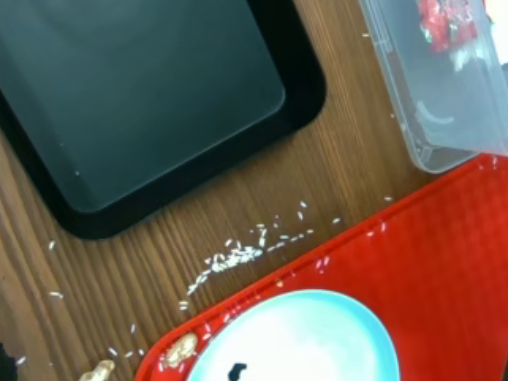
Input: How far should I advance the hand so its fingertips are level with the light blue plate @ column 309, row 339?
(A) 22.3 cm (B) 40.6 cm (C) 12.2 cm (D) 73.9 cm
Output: A
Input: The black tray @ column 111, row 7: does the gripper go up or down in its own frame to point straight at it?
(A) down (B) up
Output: B
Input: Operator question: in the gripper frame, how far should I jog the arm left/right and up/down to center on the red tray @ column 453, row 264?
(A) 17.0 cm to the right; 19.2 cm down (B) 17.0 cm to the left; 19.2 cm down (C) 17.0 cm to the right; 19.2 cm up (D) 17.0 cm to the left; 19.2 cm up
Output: A
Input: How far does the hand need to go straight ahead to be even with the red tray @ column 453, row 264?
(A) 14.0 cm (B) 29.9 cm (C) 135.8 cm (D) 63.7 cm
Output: B
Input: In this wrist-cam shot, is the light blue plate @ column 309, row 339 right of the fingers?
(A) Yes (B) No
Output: A
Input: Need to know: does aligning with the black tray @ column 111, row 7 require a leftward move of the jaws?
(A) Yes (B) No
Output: A
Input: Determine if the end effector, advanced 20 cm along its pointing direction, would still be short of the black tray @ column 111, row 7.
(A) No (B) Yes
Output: B
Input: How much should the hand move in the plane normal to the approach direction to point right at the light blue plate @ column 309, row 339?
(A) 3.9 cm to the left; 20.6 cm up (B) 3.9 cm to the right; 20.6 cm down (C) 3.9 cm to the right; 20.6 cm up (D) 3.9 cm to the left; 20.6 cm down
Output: B
